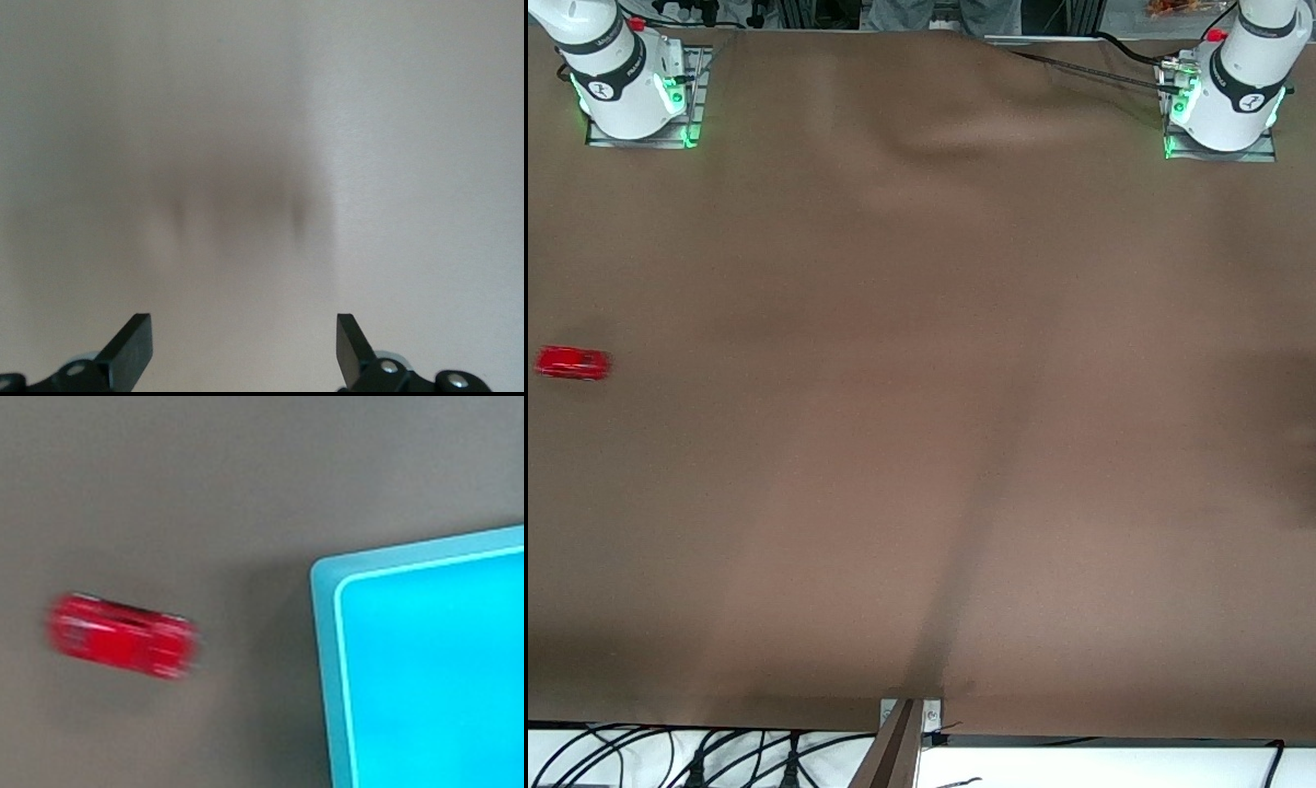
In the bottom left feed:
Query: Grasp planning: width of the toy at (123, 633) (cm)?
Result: 4.6 cm
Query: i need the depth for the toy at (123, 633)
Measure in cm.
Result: 56.5 cm
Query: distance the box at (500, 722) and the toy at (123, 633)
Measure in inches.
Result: 12.7 in
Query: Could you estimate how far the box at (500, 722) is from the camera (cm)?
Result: 62.5 cm
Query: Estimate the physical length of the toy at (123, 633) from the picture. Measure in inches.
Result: 4.5 in
